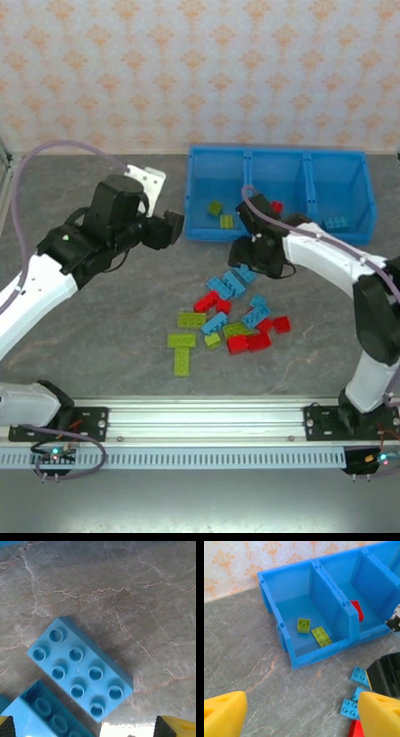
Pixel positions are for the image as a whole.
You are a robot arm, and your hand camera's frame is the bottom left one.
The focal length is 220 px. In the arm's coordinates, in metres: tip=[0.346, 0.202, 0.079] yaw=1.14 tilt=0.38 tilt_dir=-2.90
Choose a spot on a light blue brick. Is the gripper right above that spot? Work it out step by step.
Light blue brick: at (80, 670)
Where the gripper would land: (100, 691)
Gap right in the picture ≈ -0.012 m
Gap up in the picture ≈ 0.012 m
Picture right, in the arm's axes = (cos(yaw), sin(yaw)) = (cos(1.14), sin(1.14)) = (0.418, 0.909)
Picture up, in the arm's axes = (-sin(yaw), cos(yaw)) = (-0.909, 0.418)
Move = gap right × picture right + gap up × picture up = -0.012 × (0.418, 0.909) + 0.012 × (-0.909, 0.418) = (-0.016, -0.006) m
New position = tip + move = (0.346, 0.202) + (-0.016, -0.006) = (0.330, 0.196) m
Distance to move = √((-0.016)² + (-0.006)²) = 0.017 m
Lined up (within 0.02 m)? 0.017 < 0.02, so yes
